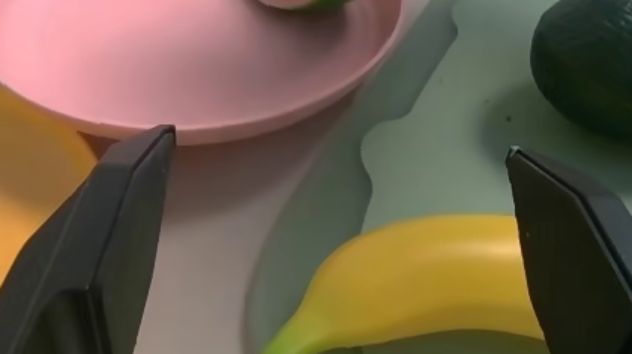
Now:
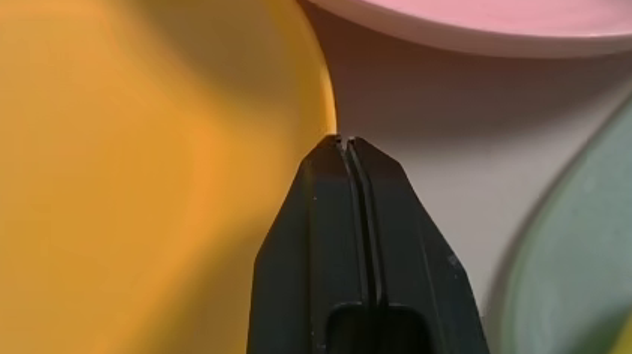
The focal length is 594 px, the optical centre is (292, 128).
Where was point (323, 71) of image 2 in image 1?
hidden
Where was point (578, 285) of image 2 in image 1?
[299, 280]
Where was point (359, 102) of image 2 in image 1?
hidden
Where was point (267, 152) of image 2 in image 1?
hidden
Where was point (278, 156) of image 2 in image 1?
hidden
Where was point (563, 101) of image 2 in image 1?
[278, 159]
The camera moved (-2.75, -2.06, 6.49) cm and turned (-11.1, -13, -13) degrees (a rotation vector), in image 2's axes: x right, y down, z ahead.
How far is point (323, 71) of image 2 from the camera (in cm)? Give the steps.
Match in image 1: hidden, so can't triangulate
Estimated depth ≈ 14.6 cm
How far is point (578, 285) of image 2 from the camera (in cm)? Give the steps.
Match in image 1: (299, 280)
Lens distortion: small
Without the rotation = (299, 280) rotated by (11.1, 13, 13) degrees = (412, 177)
Parallax in x = 412 - 578 = -166 px
Pixels from centre = 412 - 292 = 120 px
Depth = (focal length × move right - pixels from centre × move ahead) / parallax = (594 × (-2.75) - 120 × 6.49) / (-166) = (-1633.5 - 778.8) / (-166) = -2412.3 / (-166) = 14.5 cm
